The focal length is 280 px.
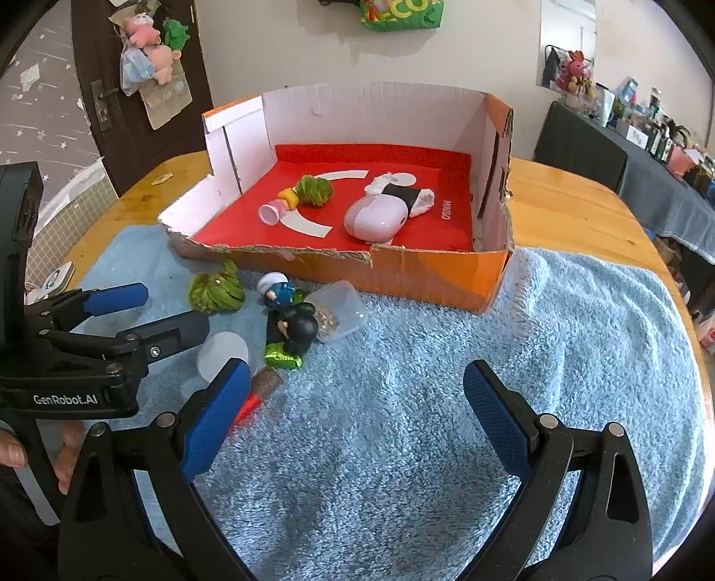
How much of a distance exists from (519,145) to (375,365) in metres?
1.40

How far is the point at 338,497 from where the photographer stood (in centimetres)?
10.3

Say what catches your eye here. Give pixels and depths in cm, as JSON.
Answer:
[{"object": "cardboard box", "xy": [438, 277], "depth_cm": 14.6}]

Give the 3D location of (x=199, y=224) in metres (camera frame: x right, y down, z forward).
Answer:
(-0.162, -0.064, 0.252)

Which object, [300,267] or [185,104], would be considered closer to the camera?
[300,267]

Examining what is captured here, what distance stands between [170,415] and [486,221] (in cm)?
23.6

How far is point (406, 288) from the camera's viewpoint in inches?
6.55

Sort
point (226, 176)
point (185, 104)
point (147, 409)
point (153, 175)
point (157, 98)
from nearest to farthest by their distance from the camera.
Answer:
1. point (147, 409)
2. point (226, 176)
3. point (153, 175)
4. point (157, 98)
5. point (185, 104)

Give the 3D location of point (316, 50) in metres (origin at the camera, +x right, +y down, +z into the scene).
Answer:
(-0.185, -1.126, 0.958)

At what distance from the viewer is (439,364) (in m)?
0.15

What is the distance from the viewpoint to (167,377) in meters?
0.15

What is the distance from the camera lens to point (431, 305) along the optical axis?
17.6cm

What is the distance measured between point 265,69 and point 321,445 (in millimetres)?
1616

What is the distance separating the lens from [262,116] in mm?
300

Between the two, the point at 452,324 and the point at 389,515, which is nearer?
the point at 389,515

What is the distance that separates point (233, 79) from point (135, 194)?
125.7cm

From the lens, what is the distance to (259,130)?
0.30 meters

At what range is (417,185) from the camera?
281 mm
